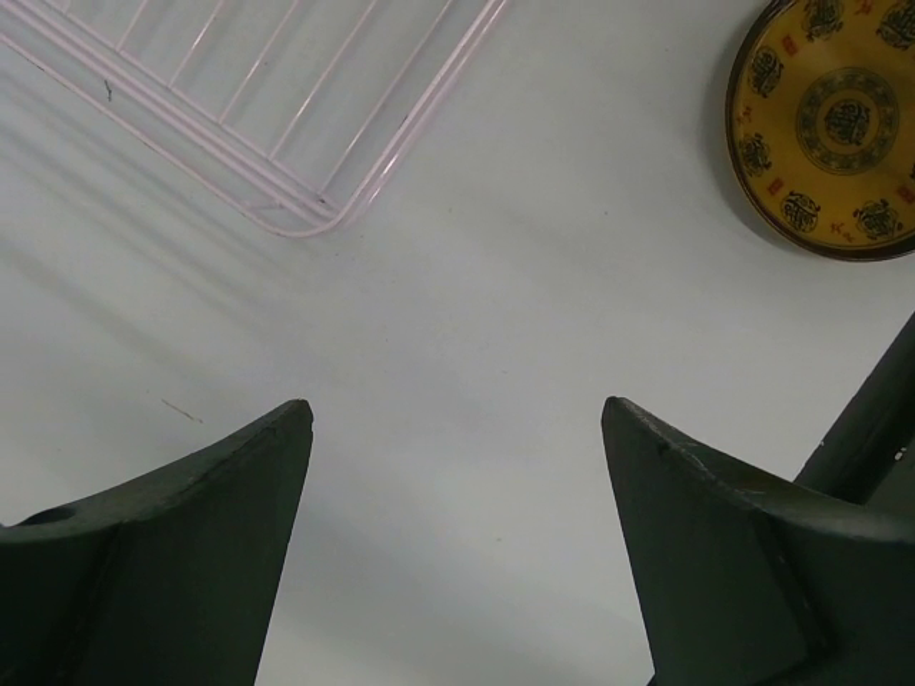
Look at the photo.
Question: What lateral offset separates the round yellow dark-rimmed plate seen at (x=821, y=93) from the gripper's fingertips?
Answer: 18.8 cm to the right

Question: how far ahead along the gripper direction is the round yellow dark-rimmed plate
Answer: 20.4 cm

